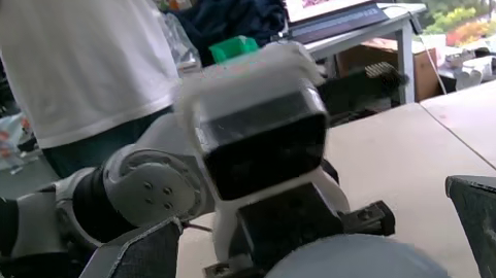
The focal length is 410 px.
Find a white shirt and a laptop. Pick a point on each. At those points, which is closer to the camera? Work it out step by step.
White shirt: pixel (70, 21), depth ~ 88.5 cm
Laptop: pixel (329, 0), depth ~ 137.2 cm
Compare the depths: 88.5 < 137.2
Closer: white shirt
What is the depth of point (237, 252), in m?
0.155
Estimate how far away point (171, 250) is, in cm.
9.8
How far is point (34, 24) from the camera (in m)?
0.872
